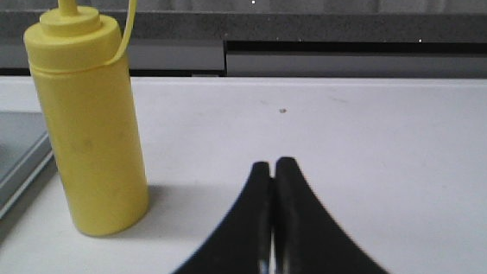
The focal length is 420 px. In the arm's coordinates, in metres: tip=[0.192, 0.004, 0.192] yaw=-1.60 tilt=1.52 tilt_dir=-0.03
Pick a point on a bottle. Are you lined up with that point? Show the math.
Bottle: pixel (89, 129)
Going straight down, the gripper lands: below the image
Offset right in the image ≈ -0.134 m
Offset up in the image ≈ 0.162 m
Image right, in the arm's axes = (cos(yaw), sin(yaw)) = (cos(-1.60), sin(-1.60)) = (-0.029, -1.000)
Image up, in the arm's axes = (-sin(yaw), cos(yaw)) = (1.000, -0.029)
Move = offset right × image right + offset up × image up = -0.134 × (-0.029, -1.000) + 0.162 × (1.000, -0.029) = (0.166, 0.129) m
Goal = tip + move = (0.192, 0.004) + (0.166, 0.129) = (0.358, 0.133) m
Distance to move = √(0.166² + 0.129²) = 0.210 m
Lined up (within 0.02 m)? 0.210 ≥ 0.02, so no
